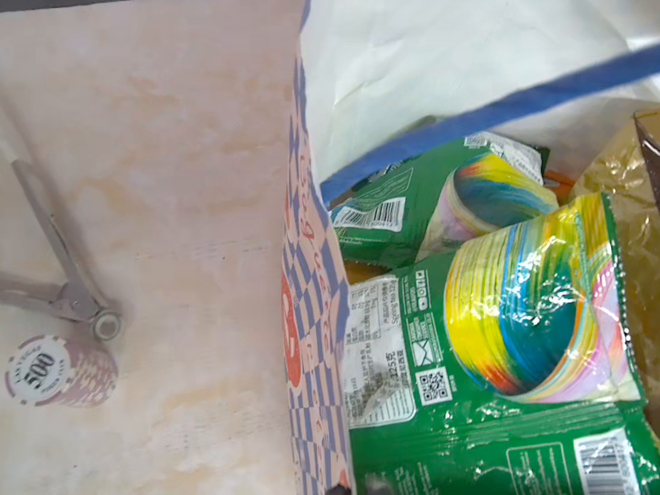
What's the range from the camera to the surface at <208, 392>?
=> ~34.0 centimeters
Estimate the distance that separates the surface at <33, 319> and the snacks located at <502, 465>.
=> ~34.5 centimeters
What depth does the camera see the snacks located at <502, 465> at?
=> ~17.2 centimeters
Estimate the distance that separates the surface at <109, 368> and the surface at <271, 363>.
=> ~11.6 centimeters
